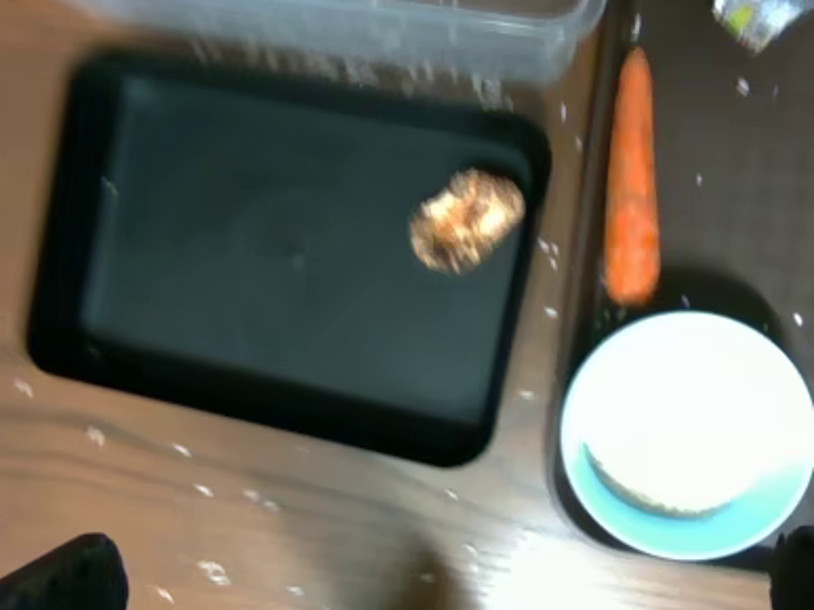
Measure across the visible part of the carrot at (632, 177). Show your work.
True size ≈ 13.3 cm
Edge pixels: (632, 51), (632, 303)
Size in the image = 303 − 51 = 252 px
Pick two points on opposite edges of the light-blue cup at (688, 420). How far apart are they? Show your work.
True size ≈ 12.1 cm
Edge pixels: (688, 312), (688, 560)
Size in the image = 560 − 312 = 248 px
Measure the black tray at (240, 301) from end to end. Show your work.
True size ≈ 27.2 cm
Edge pixels: (49, 215), (517, 297)
Size in the image = √((517 − 49)² + (297 − 215)²) = 475 px
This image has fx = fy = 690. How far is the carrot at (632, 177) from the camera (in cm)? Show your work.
Depth = focal length × true size / size in the image = 690 × 13.3 / 252 = 36.4 cm
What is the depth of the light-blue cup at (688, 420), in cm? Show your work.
Depth = focal length × true size / size in the image = 690 × 12.1 / 248 = 33.7 cm
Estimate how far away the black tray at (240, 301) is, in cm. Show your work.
Depth = focal length × true size / size in the image = 690 × 27.2 / 475 = 39.5 cm
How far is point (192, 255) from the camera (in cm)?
40.4
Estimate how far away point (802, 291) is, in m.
0.363
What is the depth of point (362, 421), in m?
0.394
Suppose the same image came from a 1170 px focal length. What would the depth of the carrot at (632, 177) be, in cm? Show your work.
Depth = focal length × true size / size in the image = 1170 × 13.3 / 252 = 61.8 cm
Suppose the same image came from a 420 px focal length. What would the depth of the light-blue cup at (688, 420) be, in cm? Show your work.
Depth = focal length × true size / size in the image = 420 × 12.1 / 248 = 20.5 cm
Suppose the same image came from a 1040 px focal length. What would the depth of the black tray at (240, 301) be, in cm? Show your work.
Depth = focal length × true size / size in the image = 1040 × 27.2 / 475 = 59.6 cm
